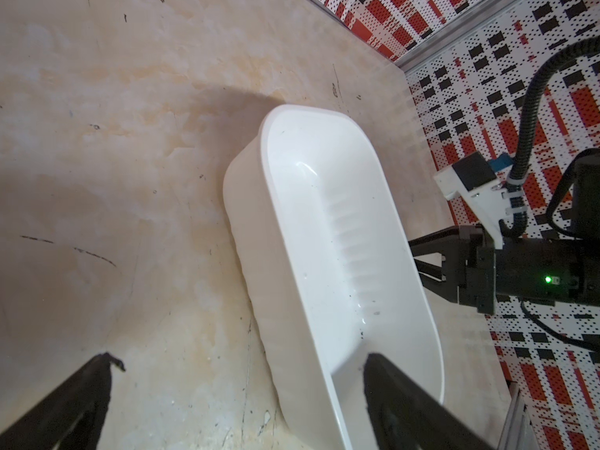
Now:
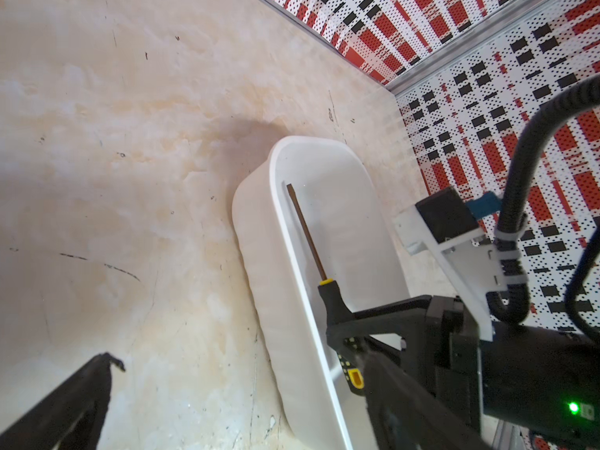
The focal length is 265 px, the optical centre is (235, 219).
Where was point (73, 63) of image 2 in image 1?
[37, 23]
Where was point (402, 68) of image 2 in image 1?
[413, 42]
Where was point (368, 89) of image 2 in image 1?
[376, 65]
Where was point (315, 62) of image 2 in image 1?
[319, 34]
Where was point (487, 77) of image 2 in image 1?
[506, 49]
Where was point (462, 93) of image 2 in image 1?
[477, 67]
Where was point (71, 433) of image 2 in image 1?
on the gripper
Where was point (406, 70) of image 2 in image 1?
[417, 44]
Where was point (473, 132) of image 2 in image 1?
[488, 110]
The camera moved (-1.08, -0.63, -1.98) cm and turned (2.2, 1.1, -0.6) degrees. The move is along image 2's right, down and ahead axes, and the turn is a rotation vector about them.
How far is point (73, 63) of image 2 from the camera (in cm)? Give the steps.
In image 1: (37, 23)
Lens distortion: small, but non-square pixels can throw off triangulation
Depth: about 18.6 cm
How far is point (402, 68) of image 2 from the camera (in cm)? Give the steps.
In image 1: (413, 42)
Lens distortion: small, but non-square pixels can throw off triangulation
Depth: about 64.9 cm
